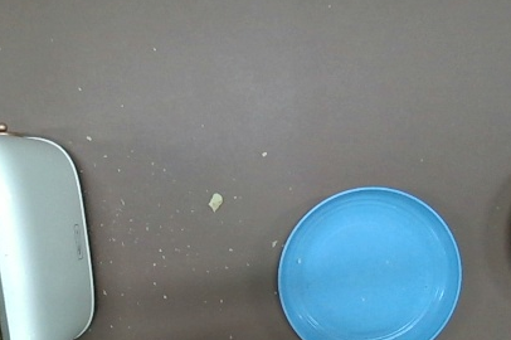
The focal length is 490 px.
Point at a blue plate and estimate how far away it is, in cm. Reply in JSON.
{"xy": [370, 263], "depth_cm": 54.8}
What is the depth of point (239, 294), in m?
0.56
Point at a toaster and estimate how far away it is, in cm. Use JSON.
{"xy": [9, 180], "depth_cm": 40.0}
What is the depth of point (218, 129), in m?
0.54
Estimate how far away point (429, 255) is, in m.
0.54
